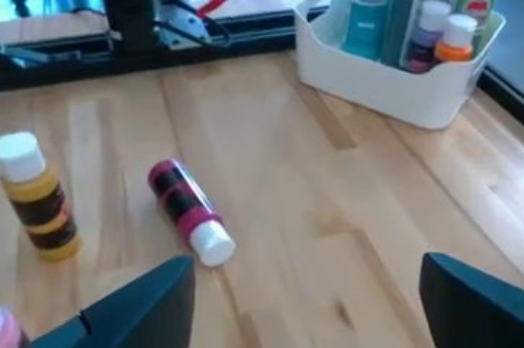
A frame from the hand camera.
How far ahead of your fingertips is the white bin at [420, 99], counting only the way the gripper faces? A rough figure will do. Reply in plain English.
In the pointing direction, the distance still to close between the jaws and the white bin at [420, 99] is 37 cm.
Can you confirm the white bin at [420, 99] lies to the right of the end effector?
yes
